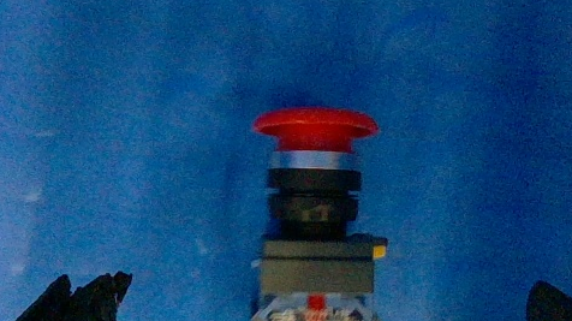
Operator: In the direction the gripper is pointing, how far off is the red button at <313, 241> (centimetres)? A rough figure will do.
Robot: roughly 5 centimetres
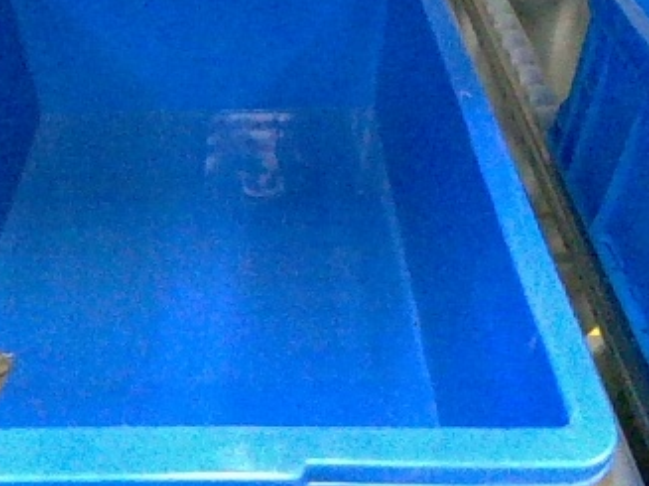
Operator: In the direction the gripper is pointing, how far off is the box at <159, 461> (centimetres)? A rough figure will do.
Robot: roughly 12 centimetres
